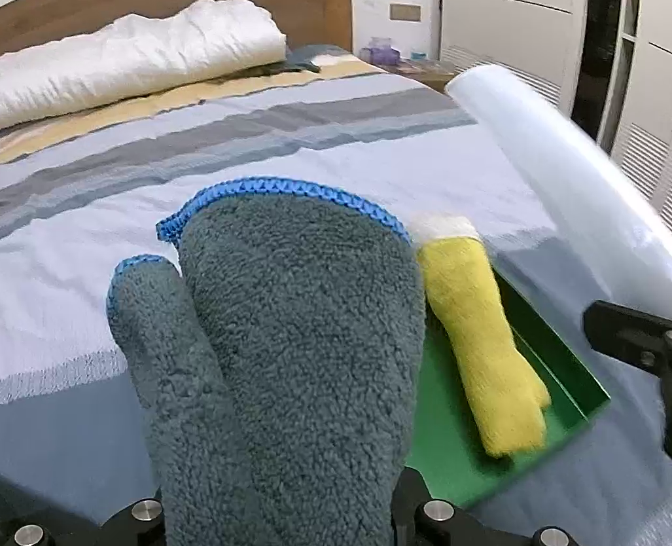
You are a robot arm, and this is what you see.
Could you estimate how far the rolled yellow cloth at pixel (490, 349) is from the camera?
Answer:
Its depth is about 24.9 centimeters.
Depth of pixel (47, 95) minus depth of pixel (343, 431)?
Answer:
Roughly 71.5 centimeters.
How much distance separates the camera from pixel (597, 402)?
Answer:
It's about 22.8 centimeters away.
